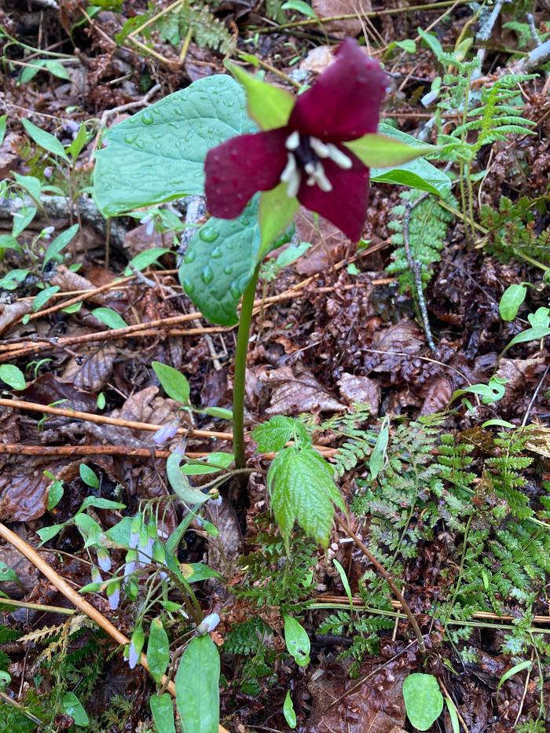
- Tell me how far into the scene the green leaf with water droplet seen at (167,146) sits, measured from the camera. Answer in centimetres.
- I'd say 27.0 centimetres.
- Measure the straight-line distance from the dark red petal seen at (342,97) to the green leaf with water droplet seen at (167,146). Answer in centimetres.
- I get 9.8 centimetres.
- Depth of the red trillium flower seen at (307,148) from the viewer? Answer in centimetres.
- It's about 20.5 centimetres away.
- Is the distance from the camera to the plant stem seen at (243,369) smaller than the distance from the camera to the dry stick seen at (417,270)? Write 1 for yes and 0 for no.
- 1
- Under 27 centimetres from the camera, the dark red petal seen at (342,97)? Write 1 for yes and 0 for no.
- 1
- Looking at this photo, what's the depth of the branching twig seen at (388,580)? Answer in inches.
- About 11.8 inches.
